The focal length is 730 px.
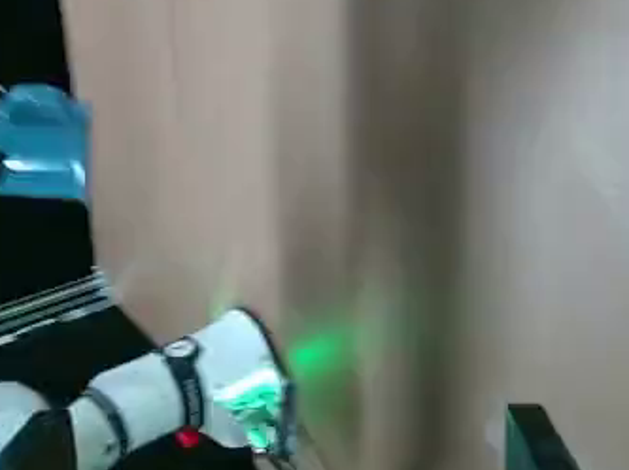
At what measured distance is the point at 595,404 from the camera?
63.4cm

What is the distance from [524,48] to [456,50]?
2.93 inches

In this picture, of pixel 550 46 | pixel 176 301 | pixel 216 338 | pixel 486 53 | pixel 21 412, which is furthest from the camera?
pixel 176 301

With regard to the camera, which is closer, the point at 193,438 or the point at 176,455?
the point at 193,438

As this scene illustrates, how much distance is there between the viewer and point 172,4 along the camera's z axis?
1041mm

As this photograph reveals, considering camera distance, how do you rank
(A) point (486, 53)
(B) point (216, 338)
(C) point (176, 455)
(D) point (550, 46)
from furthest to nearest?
(C) point (176, 455)
(B) point (216, 338)
(A) point (486, 53)
(D) point (550, 46)

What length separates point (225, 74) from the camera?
0.972m

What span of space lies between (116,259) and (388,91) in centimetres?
97.6

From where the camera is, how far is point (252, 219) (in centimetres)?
102.7

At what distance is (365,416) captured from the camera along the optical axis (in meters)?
0.934

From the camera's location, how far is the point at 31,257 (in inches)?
63.66

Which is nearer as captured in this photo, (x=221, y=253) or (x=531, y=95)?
(x=531, y=95)

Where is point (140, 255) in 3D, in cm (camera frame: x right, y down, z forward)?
(-33.1, 3.7, 141.8)

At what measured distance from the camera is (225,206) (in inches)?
42.52

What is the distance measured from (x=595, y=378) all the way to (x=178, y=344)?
0.618m

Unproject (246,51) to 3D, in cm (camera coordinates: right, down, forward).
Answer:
(-8.7, -23.4, 91.7)

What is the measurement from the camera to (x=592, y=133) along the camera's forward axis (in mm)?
553

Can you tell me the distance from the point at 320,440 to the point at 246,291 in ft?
0.772

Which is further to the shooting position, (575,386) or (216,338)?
(216,338)

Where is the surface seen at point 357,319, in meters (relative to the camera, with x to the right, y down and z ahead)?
(0.052, 0.100, 0.889)

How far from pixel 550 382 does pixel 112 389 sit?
1.901 feet

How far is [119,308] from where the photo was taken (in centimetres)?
161.6

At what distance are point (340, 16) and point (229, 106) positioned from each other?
287mm
